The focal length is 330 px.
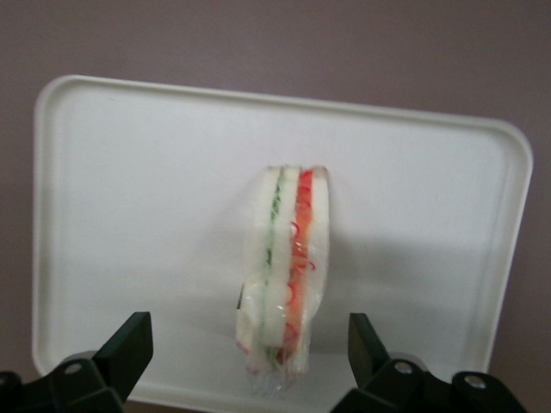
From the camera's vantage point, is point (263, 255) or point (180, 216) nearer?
point (263, 255)

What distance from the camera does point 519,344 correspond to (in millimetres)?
268

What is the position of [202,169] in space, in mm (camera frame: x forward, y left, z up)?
(267, 60, 33)

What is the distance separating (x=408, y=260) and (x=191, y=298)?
0.595 feet

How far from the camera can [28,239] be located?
0.939 ft

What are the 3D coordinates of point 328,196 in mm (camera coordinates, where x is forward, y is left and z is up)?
(263, -40, 11)

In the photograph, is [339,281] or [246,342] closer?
[246,342]

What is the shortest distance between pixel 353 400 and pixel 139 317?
95mm

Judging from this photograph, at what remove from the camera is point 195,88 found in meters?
0.26

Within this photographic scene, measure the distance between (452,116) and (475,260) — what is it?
4.46 inches

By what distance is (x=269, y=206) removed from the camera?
0.767 ft

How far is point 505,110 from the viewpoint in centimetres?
24.7

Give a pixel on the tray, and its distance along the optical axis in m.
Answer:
[130,172], 0.272 m

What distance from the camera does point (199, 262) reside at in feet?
0.91

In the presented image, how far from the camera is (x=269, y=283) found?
19.7 cm

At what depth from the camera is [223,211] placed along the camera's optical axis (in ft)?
0.89

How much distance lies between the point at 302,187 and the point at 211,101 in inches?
3.91

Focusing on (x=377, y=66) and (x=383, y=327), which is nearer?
(x=377, y=66)
